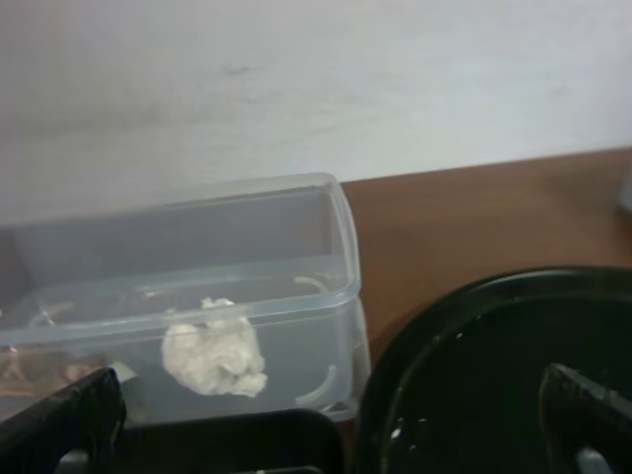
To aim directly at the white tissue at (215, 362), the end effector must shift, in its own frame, down.
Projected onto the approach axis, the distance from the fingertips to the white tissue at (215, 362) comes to 5.2 in.
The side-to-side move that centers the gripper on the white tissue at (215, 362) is 2.9 in left.
